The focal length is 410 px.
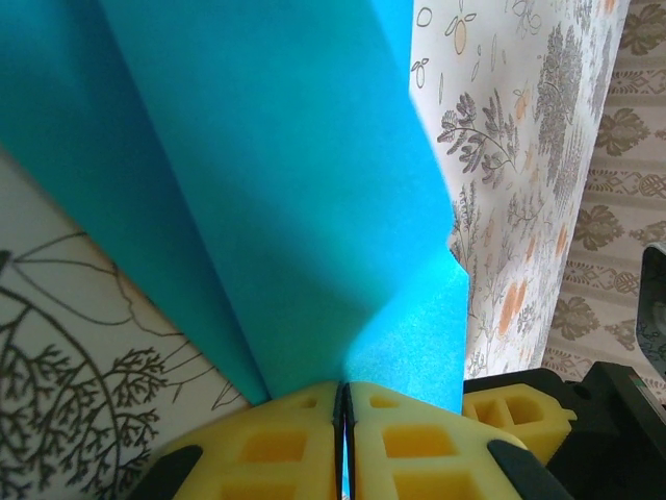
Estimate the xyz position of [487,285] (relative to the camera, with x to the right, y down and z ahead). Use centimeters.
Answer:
(8.1, 1.9, 21.8)

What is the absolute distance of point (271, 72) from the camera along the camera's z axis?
62mm

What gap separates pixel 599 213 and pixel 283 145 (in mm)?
664

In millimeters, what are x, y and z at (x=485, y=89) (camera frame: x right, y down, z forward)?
(56, -60, 151)

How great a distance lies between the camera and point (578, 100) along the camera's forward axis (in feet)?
1.114

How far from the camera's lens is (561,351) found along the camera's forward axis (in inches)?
24.47

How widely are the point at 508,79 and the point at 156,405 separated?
177 millimetres

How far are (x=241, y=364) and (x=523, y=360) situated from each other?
0.412 m

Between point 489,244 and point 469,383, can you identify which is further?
point 489,244

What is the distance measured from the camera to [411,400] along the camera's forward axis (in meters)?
0.078

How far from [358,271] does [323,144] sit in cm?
2.7

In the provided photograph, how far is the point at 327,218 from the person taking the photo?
0.248 feet

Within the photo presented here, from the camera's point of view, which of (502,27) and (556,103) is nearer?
(502,27)

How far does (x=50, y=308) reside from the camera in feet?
0.154

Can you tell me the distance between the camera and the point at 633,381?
0.144 meters

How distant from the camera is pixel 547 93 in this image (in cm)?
23.9

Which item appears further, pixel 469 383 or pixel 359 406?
pixel 469 383
